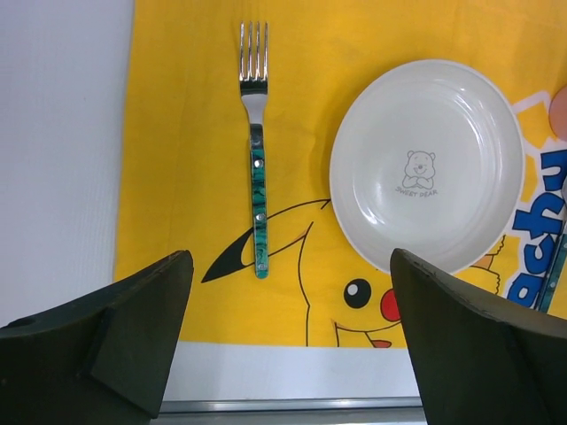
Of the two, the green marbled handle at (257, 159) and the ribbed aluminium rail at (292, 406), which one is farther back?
The ribbed aluminium rail.
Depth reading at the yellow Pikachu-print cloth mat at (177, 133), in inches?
Around 11.2 in.
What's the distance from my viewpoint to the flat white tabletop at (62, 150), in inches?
Around 10.6 in.
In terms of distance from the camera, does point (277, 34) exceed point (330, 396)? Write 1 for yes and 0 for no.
0
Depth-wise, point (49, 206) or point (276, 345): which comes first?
Point (49, 206).
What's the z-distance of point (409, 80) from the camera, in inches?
Around 11.9 in.
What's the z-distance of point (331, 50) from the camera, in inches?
Around 11.8 in.
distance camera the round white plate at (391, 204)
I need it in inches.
Around 13.0 in.
